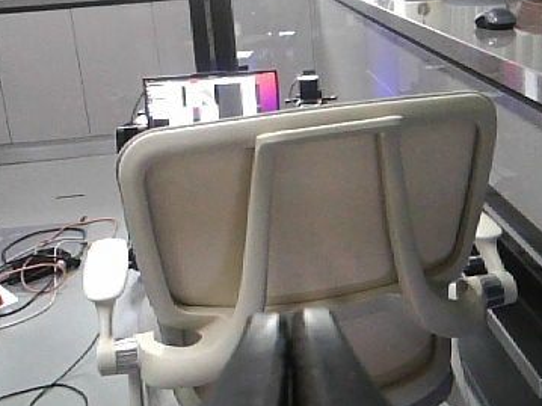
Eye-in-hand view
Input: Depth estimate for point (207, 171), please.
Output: Relative to the camera, point (207, 171) sits at a depth of 81 cm.
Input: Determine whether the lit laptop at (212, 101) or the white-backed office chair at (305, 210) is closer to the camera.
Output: Comparing how far the lit laptop at (212, 101) and the white-backed office chair at (305, 210) are from the camera, the nearer is the white-backed office chair.
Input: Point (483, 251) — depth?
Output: Along the camera's viewing axis, point (483, 251) is 107 cm out.
